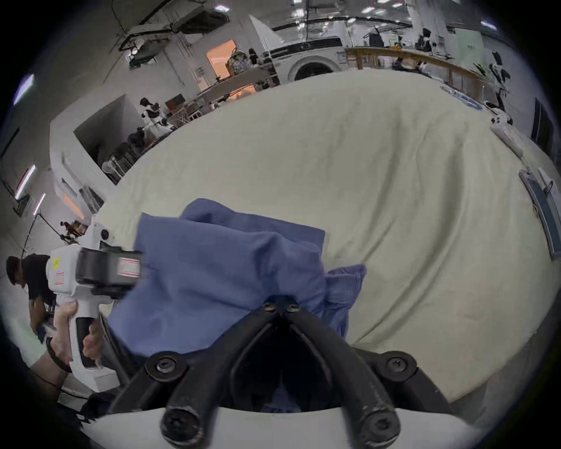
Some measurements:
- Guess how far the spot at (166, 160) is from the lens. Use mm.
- 447 mm
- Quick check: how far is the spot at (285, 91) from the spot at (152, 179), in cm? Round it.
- 57 cm
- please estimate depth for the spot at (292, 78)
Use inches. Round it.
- 40 in
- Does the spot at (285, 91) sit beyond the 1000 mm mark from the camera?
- no
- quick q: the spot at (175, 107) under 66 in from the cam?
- no
